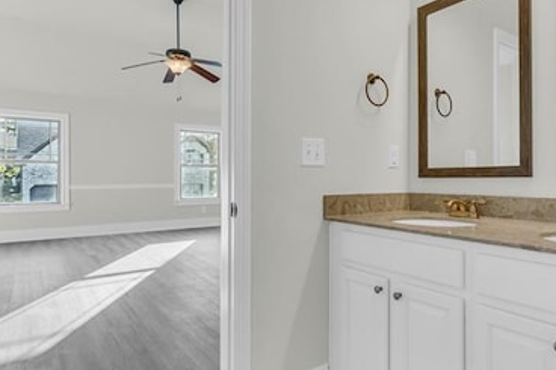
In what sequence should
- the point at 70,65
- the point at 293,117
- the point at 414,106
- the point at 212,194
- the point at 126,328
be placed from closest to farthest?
the point at 293,117
the point at 414,106
the point at 126,328
the point at 70,65
the point at 212,194

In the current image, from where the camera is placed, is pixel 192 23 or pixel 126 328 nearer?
pixel 126 328

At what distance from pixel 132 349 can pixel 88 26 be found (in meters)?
4.72

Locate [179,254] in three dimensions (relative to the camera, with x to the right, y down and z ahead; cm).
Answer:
(-119, 88, 560)

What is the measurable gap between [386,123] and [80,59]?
5.88 meters

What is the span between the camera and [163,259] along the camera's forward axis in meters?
5.33

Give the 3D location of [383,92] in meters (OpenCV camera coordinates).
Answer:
(0.55, -0.48, 2.03)

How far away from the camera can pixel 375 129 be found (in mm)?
2016

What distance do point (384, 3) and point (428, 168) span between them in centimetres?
89

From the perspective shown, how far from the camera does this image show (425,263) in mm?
1363

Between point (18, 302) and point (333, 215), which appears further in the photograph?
point (18, 302)

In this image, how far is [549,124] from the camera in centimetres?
149

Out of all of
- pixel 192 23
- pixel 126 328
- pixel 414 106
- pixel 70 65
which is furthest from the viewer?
pixel 70 65

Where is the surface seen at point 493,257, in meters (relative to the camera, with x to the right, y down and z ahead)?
(0.66, 0.22, 1.14)

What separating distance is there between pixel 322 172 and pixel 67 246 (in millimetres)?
5660

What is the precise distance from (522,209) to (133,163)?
6977mm

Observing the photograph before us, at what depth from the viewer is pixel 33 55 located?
633 cm

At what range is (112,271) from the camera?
478 centimetres

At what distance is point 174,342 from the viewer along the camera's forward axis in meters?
2.72

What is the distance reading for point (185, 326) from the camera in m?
2.96

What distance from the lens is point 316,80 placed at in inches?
72.1

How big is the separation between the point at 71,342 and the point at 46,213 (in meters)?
4.80

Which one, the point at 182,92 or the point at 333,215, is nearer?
the point at 333,215
